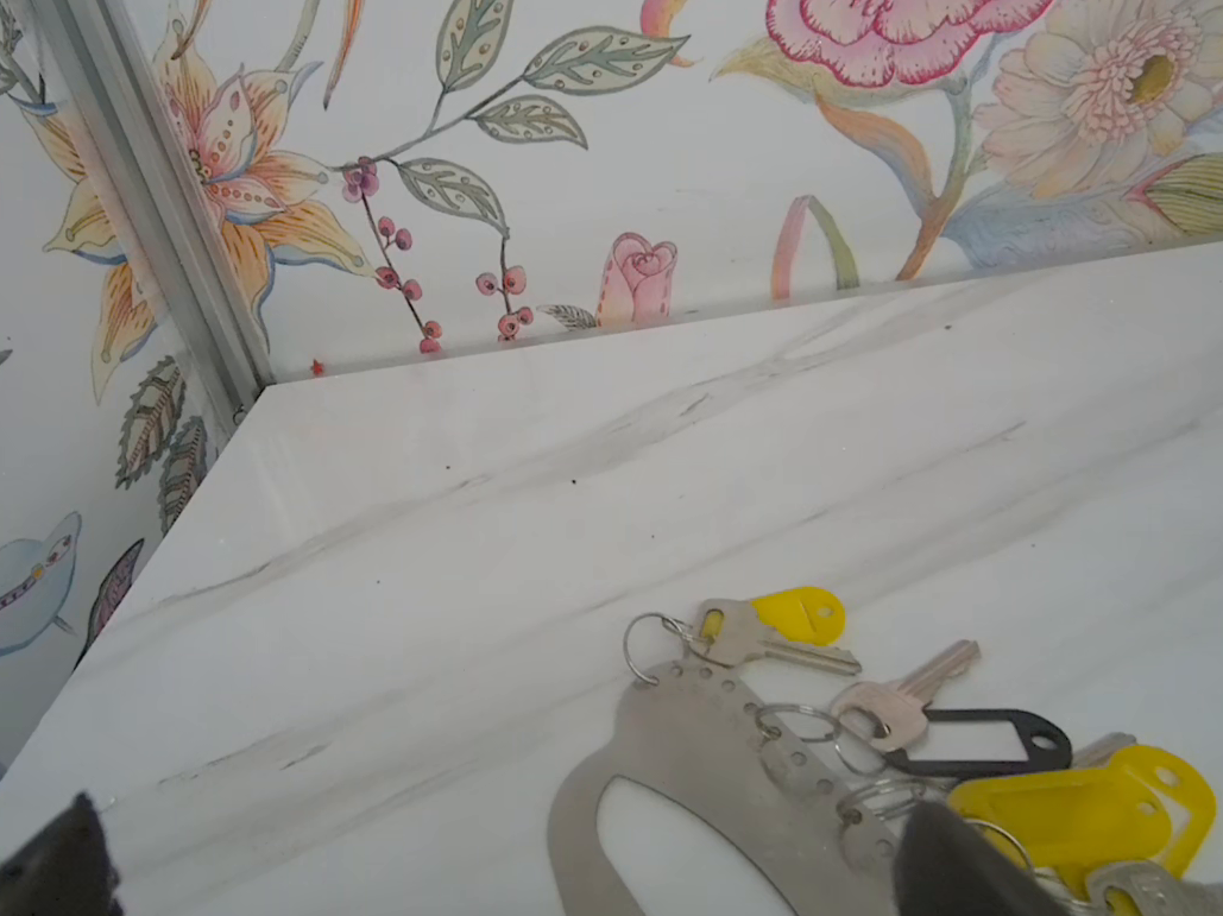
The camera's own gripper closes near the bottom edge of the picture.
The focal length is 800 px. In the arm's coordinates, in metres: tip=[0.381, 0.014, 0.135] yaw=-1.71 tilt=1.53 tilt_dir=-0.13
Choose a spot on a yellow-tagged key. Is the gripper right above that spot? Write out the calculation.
Yellow-tagged key: pixel (1083, 821)
Spot straight below the gripper: below the image
Offset right in the image: about 0.123 m
Offset up in the image: about 0.068 m
Image right, in the arm's axes = (cos(yaw), sin(yaw)) = (cos(-1.71), sin(-1.71)) = (-0.139, -0.990)
Image up, in the arm's axes = (-sin(yaw), cos(yaw)) = (0.990, -0.139)
Move = offset right * image right + offset up * image up = 0.123 * (-0.139, -0.990) + 0.068 * (0.990, -0.139) = (0.050, -0.131) m
Target = tip + move = (0.381, 0.014) + (0.050, -0.131) = (0.431, -0.117) m
Distance to move = sqrt(0.050^2 + (-0.131)^2) = 0.140 m
Lined up (within 0.02 m)? 0.140 >= 0.02, so no
